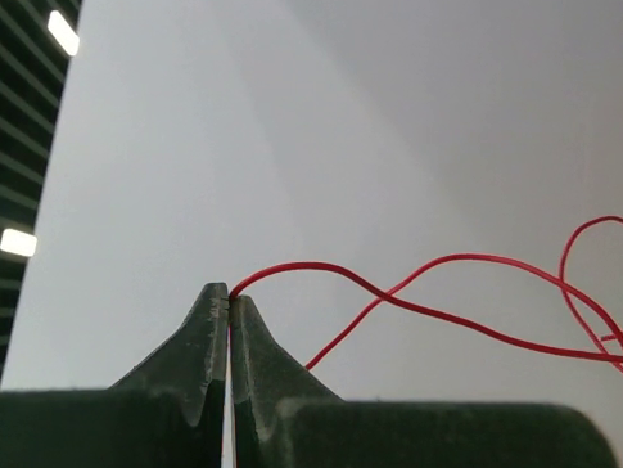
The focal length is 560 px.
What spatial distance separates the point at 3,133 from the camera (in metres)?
2.474

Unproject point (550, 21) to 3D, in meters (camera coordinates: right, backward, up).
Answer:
(0.312, -0.777, 0.281)

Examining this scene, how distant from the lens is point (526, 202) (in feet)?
2.430

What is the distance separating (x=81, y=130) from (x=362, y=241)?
0.407 m

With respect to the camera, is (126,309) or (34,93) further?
(34,93)

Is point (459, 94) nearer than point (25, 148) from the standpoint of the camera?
Yes

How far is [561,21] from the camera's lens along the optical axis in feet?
2.553

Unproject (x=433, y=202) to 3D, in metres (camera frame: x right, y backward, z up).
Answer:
(0.152, -0.735, 0.040)

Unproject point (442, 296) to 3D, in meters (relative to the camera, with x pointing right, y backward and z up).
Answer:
(0.159, -0.718, -0.077)

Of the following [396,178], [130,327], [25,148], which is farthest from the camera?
[25,148]

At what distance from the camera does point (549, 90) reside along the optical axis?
2.505 feet

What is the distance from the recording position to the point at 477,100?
757 millimetres

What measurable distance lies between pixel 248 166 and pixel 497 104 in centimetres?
33.4

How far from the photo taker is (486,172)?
744mm

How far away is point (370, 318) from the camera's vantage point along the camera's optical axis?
0.709m

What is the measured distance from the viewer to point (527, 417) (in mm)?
37

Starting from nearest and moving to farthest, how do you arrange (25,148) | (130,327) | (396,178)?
(130,327) → (396,178) → (25,148)

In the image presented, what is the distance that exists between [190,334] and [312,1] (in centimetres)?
74.3

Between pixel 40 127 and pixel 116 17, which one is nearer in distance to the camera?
pixel 116 17

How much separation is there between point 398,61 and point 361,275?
29.1 cm

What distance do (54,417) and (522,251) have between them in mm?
751

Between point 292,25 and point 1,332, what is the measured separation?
268.2cm

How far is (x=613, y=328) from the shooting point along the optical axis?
0.720 metres
